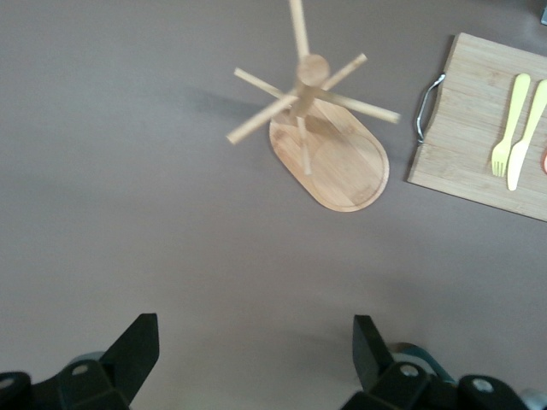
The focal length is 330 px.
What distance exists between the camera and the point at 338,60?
1.733ft

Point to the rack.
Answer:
(313, 109)

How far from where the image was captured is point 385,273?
1.876ft

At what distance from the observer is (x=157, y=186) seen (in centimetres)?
55.9

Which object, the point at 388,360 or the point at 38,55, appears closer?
the point at 388,360

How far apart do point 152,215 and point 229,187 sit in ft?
0.465

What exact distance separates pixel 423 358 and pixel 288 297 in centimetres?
26.2

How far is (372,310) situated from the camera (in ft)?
1.906

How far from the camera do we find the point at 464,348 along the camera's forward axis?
23.13 inches

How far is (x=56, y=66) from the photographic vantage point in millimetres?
536

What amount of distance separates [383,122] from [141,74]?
0.402m

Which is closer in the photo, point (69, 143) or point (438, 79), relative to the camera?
point (438, 79)

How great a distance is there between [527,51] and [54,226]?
2.727ft

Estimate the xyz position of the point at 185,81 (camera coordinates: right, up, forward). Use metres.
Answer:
(-0.148, 0.207, 0.536)

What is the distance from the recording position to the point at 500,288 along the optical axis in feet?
1.876

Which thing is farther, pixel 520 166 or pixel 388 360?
pixel 520 166

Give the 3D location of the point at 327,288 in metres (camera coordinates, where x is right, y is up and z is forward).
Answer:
(0.090, -0.139, 0.577)

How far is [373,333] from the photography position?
0.129 m
